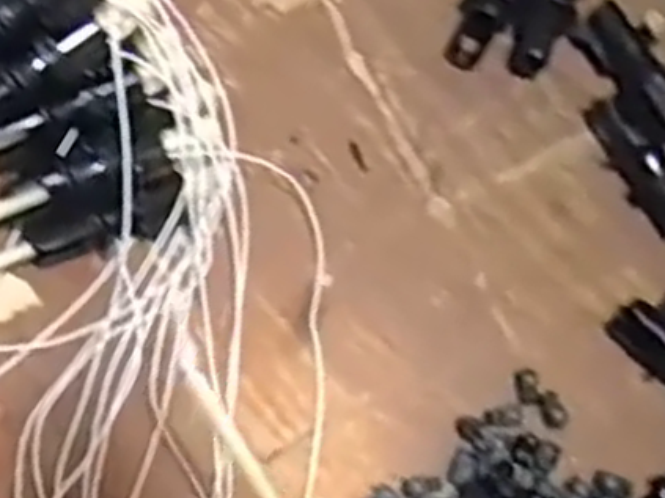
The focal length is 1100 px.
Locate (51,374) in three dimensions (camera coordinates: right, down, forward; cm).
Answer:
(-11.1, 4.9, 42.4)

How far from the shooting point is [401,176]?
0.478 meters

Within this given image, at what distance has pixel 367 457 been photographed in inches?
17.19

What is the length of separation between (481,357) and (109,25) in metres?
0.199

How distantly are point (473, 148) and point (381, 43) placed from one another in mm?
64

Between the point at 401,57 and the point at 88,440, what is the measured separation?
0.218 meters

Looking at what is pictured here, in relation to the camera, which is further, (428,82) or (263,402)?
(428,82)

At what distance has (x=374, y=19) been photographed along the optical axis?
50.4 cm

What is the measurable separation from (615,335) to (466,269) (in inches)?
2.62

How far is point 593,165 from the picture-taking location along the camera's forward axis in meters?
0.493

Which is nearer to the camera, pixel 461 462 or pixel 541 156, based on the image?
pixel 461 462

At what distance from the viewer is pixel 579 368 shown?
0.462 meters

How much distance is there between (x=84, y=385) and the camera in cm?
42.4

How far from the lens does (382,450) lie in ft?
1.439

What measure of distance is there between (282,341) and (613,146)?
170 millimetres

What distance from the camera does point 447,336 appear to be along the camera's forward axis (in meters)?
0.458

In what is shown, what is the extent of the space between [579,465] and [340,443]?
0.095 meters

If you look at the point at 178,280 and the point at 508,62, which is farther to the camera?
the point at 508,62

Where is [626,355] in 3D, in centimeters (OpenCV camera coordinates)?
(12.1, 4.5, 46.7)

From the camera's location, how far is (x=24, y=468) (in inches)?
16.16

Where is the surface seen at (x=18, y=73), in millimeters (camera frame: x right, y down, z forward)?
(-117, -66, 405)
